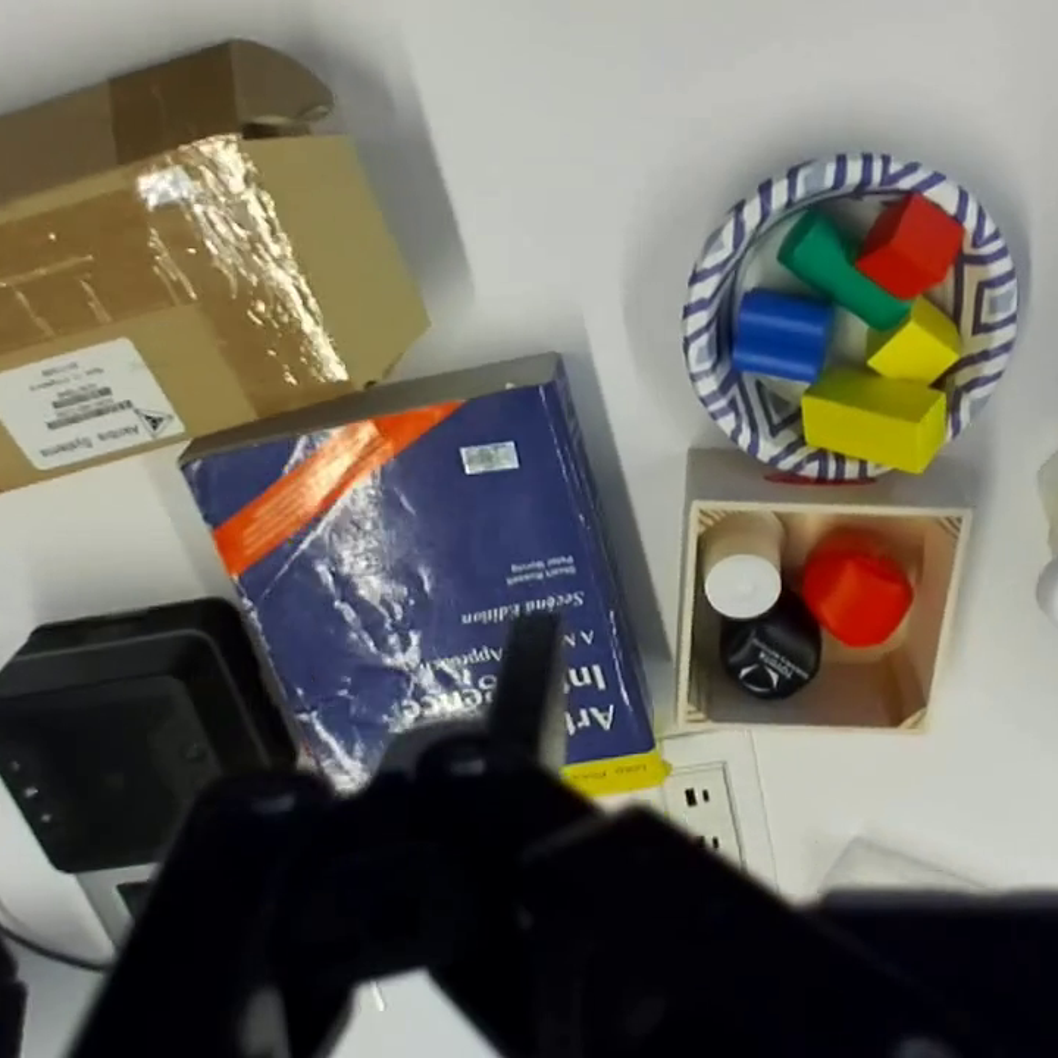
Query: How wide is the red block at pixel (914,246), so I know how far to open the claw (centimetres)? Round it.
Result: 4 centimetres.
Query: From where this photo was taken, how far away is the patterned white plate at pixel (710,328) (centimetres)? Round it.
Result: 50 centimetres.
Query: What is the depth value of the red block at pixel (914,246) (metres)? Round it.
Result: 0.46 metres.
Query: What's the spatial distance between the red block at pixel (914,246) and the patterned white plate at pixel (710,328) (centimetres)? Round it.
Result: 10 centimetres.
